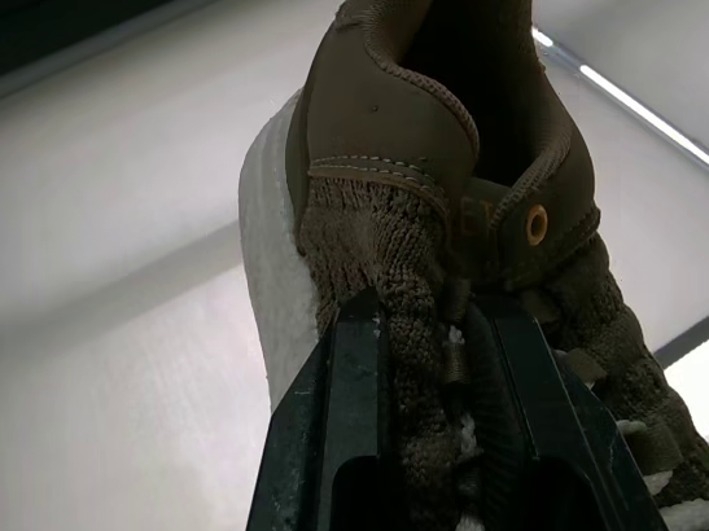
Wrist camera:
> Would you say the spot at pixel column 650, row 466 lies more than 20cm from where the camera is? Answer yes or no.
no
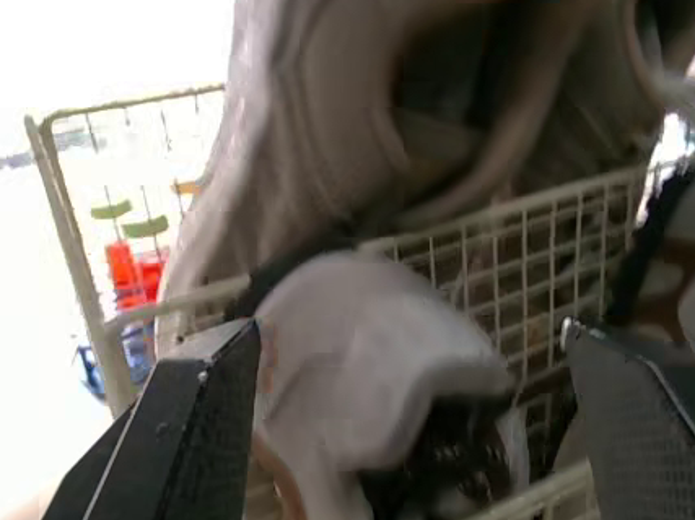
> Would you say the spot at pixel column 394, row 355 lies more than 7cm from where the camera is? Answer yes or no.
yes
